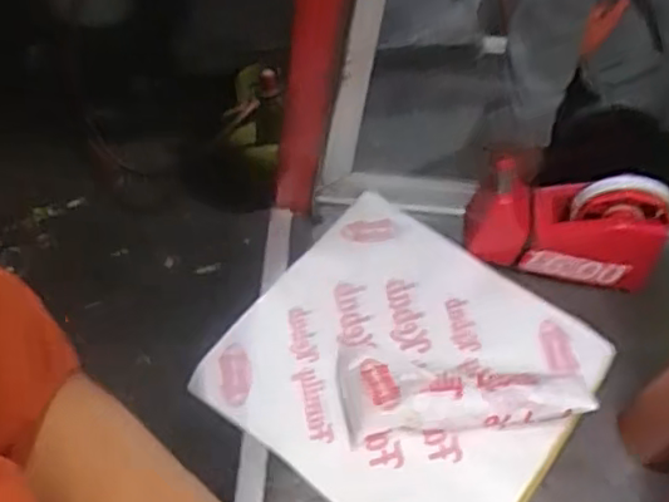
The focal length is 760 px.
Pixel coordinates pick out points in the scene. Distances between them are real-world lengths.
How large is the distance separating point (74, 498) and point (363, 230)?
36.9 cm

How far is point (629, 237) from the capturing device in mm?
651

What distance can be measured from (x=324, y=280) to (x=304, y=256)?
0.100 feet

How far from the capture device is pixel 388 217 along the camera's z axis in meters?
0.709

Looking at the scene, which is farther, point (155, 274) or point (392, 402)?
point (155, 274)

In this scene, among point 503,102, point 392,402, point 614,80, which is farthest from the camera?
point 614,80

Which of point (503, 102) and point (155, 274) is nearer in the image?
point (503, 102)

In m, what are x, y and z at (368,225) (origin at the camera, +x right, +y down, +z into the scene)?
(0.031, -0.024, 0.699)

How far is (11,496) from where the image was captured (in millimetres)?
303

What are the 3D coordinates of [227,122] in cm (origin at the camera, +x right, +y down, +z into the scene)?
(-28.8, -34.7, 202.7)

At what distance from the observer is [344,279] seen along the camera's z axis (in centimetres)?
66.1

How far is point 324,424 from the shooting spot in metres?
0.581

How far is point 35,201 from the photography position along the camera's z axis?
2020 millimetres

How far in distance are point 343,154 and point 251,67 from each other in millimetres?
1301

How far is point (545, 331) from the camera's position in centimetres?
64.4

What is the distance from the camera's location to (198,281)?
6.525ft

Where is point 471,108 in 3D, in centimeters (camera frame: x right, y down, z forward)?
(17.0, -17.8, 95.4)

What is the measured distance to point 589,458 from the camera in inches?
23.77

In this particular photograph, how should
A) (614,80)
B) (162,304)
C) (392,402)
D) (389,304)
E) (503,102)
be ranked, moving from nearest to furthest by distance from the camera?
(392,402), (389,304), (503,102), (614,80), (162,304)

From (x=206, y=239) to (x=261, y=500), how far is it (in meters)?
1.537

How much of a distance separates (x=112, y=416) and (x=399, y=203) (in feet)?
1.191

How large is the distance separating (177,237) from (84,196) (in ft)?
0.943
